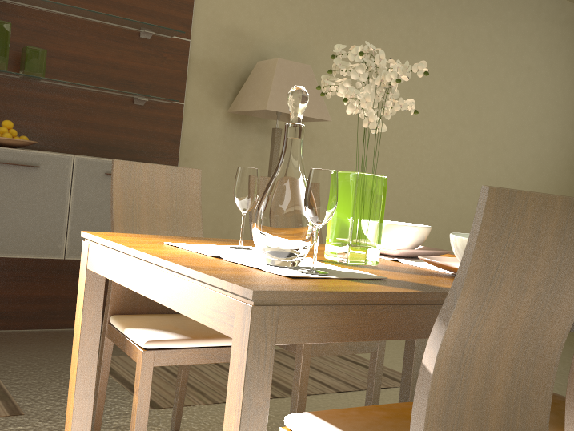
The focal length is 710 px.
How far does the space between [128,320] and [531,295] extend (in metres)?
1.49

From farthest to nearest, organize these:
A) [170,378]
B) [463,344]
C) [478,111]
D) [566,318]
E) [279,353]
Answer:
[478,111], [279,353], [170,378], [566,318], [463,344]

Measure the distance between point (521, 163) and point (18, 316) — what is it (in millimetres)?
4502

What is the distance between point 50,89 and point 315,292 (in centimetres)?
320

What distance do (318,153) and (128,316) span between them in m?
2.94

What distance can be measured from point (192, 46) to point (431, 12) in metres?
2.15

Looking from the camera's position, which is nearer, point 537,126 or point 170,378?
point 170,378

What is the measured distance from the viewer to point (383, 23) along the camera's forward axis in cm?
543

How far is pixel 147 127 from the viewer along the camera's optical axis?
4430 millimetres

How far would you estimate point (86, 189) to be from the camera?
12.8ft

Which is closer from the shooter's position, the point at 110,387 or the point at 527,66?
the point at 110,387

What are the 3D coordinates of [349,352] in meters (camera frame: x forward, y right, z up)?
(2.64, 0.23, -0.51)

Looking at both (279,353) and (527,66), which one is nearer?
(279,353)

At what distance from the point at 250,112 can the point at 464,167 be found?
86.6 inches

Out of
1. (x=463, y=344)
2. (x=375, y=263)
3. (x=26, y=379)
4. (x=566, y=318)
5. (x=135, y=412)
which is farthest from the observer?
(x=26, y=379)

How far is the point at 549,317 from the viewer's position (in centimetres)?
137

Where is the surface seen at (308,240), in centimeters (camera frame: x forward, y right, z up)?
(164, 5, -6)

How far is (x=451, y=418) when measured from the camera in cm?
130

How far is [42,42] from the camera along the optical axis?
4042 mm

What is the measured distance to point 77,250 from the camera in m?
3.91

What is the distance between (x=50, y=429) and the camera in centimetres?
263

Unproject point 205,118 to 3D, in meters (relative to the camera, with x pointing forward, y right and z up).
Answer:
(4.68, -0.54, 0.64)

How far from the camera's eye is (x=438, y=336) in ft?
4.10
